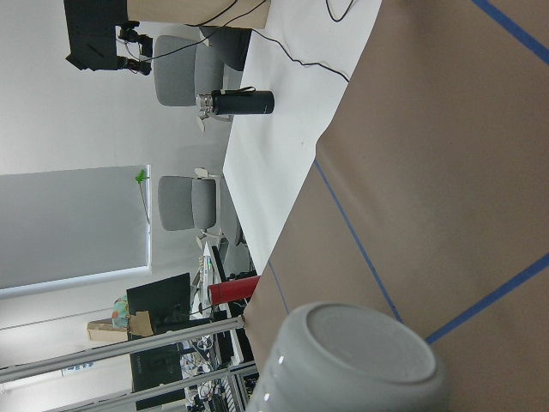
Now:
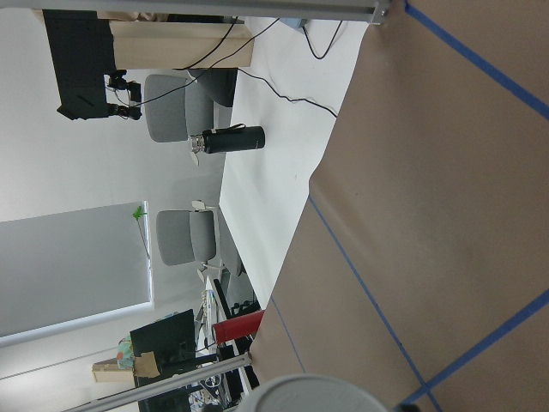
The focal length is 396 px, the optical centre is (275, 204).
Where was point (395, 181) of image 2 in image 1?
[403, 144]
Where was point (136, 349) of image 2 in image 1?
[132, 308]
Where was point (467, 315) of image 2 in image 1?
[463, 278]
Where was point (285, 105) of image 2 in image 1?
[297, 69]
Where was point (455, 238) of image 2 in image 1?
[459, 201]
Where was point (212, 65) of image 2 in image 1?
[225, 24]
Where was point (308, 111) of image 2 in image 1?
[320, 76]
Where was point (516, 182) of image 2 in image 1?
[527, 145]
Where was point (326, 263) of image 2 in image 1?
[326, 227]
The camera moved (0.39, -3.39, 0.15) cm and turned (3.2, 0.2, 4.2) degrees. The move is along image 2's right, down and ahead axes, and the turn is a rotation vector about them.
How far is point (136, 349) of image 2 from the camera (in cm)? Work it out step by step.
Same point in image 1: (132, 308)
Lens distortion: small
With the camera's turn undone = (132, 308) rotated by (-3.2, -0.2, -4.2) degrees = (137, 343)
Disparity in y = 343 - 349 = -6 px, too small to triangulate
Depth by eye: about 196.9 cm
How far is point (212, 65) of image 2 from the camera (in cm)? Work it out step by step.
Same point in image 1: (225, 24)
Lens distortion: small
With the camera's turn undone = (225, 24) rotated by (-3.2, -0.2, -4.2) degrees = (213, 54)
Disparity in y = 54 - 65 = -11 px
Pixels from centre = 54 - 204 = -150 px
Depth = (focal length * move down - pixels from centre * move ahead) / disparity = (396 * (-3.39) - (-150) * 0.15) / (-11) = (-1342.44 - (-22.5)) / (-11) = -1319.94 / (-11) = 120.0 cm
